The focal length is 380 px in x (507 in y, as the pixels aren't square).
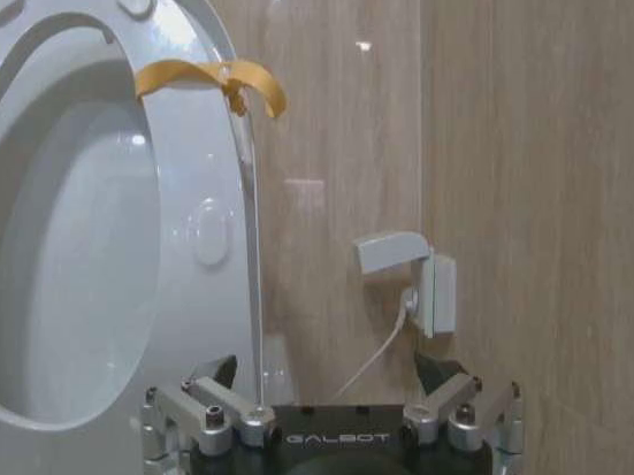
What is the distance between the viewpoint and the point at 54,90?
15.74 inches

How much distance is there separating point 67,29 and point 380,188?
47.2cm

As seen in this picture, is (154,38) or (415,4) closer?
(154,38)

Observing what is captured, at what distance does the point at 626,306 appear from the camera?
0.954ft

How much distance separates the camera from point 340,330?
2.126 feet

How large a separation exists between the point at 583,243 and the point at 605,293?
0.04m

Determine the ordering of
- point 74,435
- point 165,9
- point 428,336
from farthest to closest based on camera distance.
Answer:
point 428,336 > point 165,9 > point 74,435

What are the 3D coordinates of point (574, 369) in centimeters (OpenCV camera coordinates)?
(24.3, 9.4, 34.3)

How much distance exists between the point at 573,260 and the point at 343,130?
401 mm

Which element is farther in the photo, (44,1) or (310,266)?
(310,266)

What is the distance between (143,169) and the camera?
42.4 cm

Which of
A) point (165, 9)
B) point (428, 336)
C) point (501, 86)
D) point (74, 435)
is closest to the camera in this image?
point (74, 435)

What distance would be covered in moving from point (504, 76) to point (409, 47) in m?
0.25

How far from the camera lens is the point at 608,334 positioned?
12.09 inches

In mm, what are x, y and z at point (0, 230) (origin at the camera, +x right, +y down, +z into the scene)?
(-326, -5, 374)

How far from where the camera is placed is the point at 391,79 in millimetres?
665

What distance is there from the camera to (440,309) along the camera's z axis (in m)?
0.58

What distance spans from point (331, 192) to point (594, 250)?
40.2cm

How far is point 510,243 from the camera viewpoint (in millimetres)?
441

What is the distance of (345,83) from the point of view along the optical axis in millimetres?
664

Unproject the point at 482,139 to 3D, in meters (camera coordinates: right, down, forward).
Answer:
(0.224, -0.099, 0.500)

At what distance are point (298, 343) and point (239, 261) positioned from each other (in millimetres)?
346

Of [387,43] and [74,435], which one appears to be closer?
[74,435]
